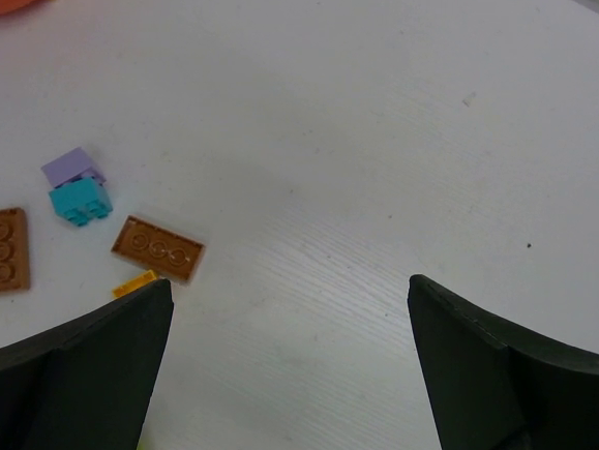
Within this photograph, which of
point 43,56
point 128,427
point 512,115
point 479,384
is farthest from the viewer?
point 512,115

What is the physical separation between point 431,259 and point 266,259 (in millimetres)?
140

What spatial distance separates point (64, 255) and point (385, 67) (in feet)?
1.065

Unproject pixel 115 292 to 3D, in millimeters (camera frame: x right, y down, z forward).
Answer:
(-133, 49, 295)

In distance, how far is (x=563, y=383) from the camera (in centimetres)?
5.9

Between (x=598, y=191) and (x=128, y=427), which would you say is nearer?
(x=128, y=427)

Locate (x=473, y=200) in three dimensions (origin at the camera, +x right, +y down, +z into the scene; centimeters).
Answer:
(15.6, -2.2, 36.4)

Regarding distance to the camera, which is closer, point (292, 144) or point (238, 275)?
point (238, 275)

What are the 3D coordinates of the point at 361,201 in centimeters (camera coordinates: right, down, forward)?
(5.4, -2.0, 35.3)

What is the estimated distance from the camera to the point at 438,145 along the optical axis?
14.76 inches

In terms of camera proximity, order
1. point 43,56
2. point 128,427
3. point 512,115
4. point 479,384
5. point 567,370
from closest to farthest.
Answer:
point 567,370 → point 479,384 → point 128,427 → point 43,56 → point 512,115

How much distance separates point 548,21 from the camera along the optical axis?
16.79 inches

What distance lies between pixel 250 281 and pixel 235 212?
0.193 ft

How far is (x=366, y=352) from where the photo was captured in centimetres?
32.1

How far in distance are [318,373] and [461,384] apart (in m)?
0.230

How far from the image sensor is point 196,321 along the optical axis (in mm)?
314

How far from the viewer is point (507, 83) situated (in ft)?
1.316

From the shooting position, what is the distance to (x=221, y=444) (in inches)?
11.56

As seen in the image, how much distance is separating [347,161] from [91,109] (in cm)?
22.4

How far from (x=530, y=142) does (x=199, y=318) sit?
1.119ft

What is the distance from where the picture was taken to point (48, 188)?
329 mm

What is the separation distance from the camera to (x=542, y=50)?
41.6 centimetres
